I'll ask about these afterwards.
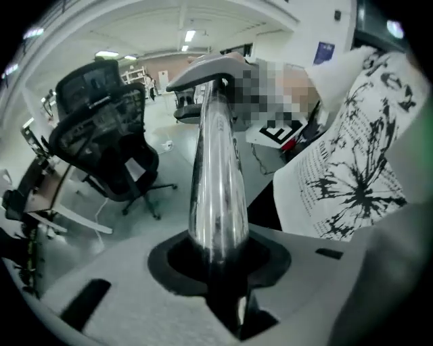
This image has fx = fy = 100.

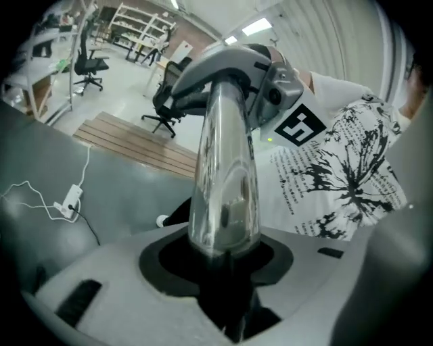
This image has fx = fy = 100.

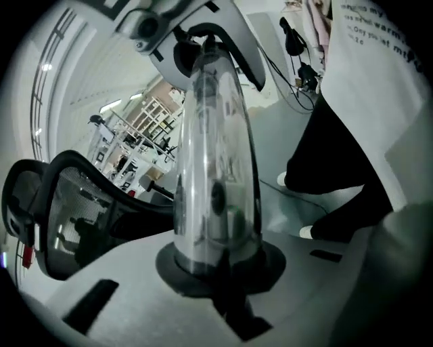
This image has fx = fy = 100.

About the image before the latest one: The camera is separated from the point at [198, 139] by 209.8 centimeters.
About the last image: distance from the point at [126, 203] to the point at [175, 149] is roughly 323.9 centimeters
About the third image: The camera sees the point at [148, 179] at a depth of 58.2 centimeters.
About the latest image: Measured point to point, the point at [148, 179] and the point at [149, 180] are 1.0 centimeters apart.
